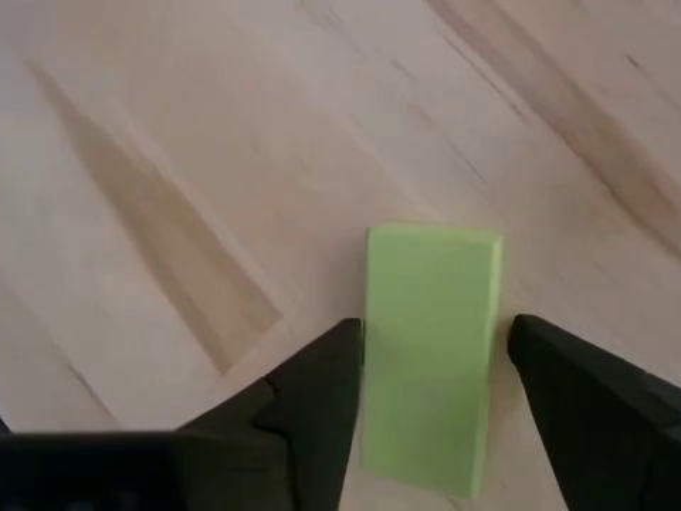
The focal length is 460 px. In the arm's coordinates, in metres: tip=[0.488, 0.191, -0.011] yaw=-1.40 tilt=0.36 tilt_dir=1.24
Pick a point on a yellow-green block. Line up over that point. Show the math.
Yellow-green block: at (426, 348)
Where the gripper would land: (450, 335)
Offset right in the image ≈ -0.002 m
Offset up in the image ≈ 0.001 m
Image right, in the arm's axes = (cos(yaw), sin(yaw)) = (cos(-1.40), sin(-1.40)) = (0.170, -0.985)
Image up, in the arm's axes = (-sin(yaw), cos(yaw)) = (0.985, 0.170)
Move = offset right * image right + offset up * image up = -0.002 * (0.170, -0.985) + 0.001 * (0.985, 0.170) = (0.001, 0.002) m
Goal = tip + move = (0.488, 0.191) + (0.001, 0.002) = (0.489, 0.193) m
Distance to move = sqrt(0.001^2 + 0.002^2) = 0.002 m
Lined up already (within 0.02 m)? 0.002 < 0.02, so yes
